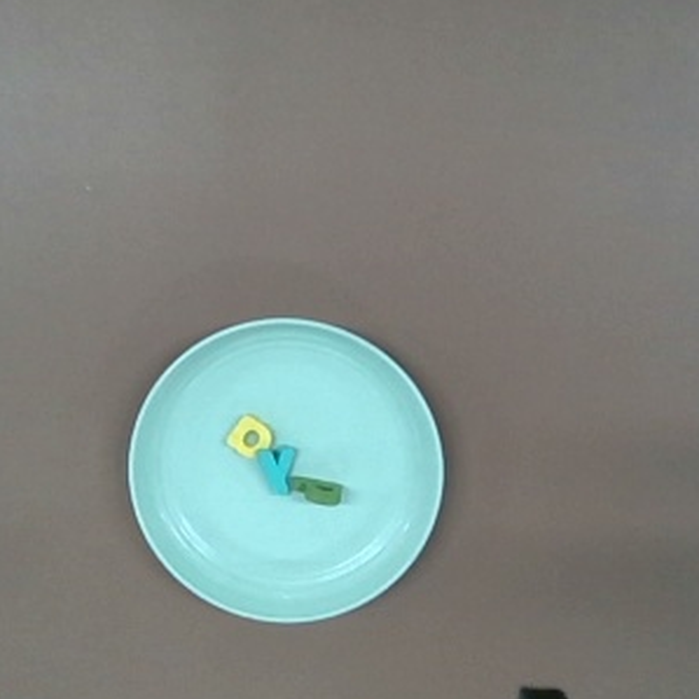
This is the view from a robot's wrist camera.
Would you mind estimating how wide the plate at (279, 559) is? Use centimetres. approx. 20.0 centimeters
